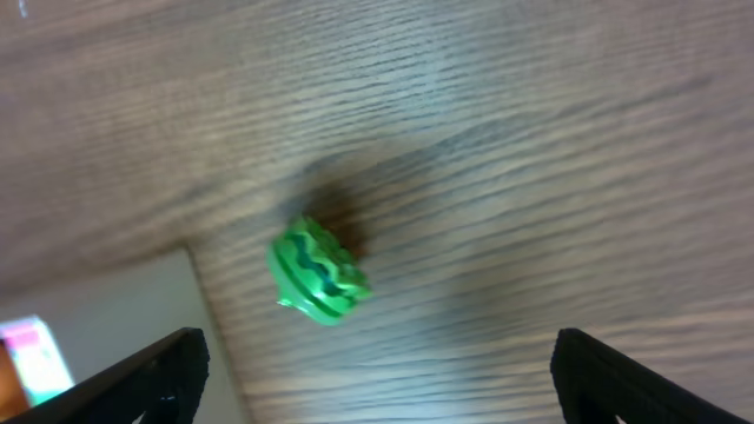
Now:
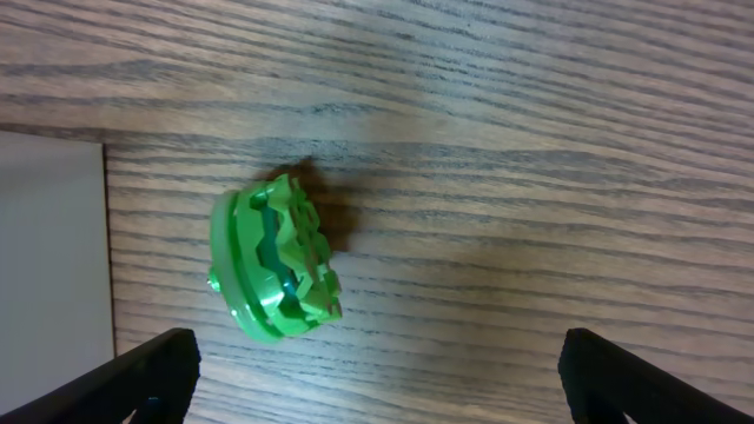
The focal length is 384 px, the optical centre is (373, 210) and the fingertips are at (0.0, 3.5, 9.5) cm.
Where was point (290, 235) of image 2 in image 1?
[314, 245]
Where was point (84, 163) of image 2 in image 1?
[175, 266]
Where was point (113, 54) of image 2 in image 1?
[176, 189]
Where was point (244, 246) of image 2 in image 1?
[290, 264]
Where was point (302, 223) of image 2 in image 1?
[322, 240]
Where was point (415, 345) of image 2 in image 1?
[443, 305]
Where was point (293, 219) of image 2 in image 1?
[314, 237]
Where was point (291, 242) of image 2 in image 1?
[316, 249]
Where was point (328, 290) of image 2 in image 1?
[356, 278]
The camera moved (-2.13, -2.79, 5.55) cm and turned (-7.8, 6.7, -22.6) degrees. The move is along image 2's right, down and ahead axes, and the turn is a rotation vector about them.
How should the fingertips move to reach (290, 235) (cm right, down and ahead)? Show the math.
In image 1: (314, 245)
Lens distortion: small
Corrected for the turn = (314, 245) rotated by (7.8, -6.7, 22.6) degrees = (269, 159)
Parallax in y = 159 - 235 = -76 px
Pixels from centre = 159 - 210 = -51 px
Depth = (focal length * move down - pixels from centre * move ahead) / parallax = (384 * (-2.79) - (-51) * 5.55) / (-76) = (-1071.36 - (-283.05)) / (-76) = -788.31 / (-76) = 10.4 cm
Right of the camera = (x - centre x) * depth / focal length = (290 - 373) * 10.4 / 384 = -2.2 cm
Down from the camera = (y - centre y) * depth / focal length = (235 - 210) * 10.4 / 384 = 0.7 cm
From the fingertips = (right, down, depth) - fingertips = (-2.2, 0.7, 10.4) - (0.0, 3.5, 9.5) = (-2.2, -2.8, 0.9) cm
Between the fingers? no
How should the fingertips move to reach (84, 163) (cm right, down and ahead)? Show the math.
In image 1: (175, 266)
Lens distortion: small
Corrected for the turn = (175, 266) rotated by (7.8, -6.7, 22.6) degrees = (118, 121)
Parallax in y = 121 - 163 = -42 px
Pixels from centre = 121 - 210 = -89 px
Depth = (focal length * move down - pixels from centre * move ahead) / parallax = (384 * (-2.79) - (-89) * 5.55) / (-42) = (-1071.36 - (-493.95)) / (-42) = -577.41 / (-42) = 13.7 cm
Right of the camera: about -10.5 cm
Down from the camera: about -1.7 cm
From the fingertips = (right, down, depth) - fingertips = (-10.5, -1.7, 13.7) - (0.0, 3.5, 9.5) = (-10.5, -5.2, 4.2) cm
Between the fingers? no
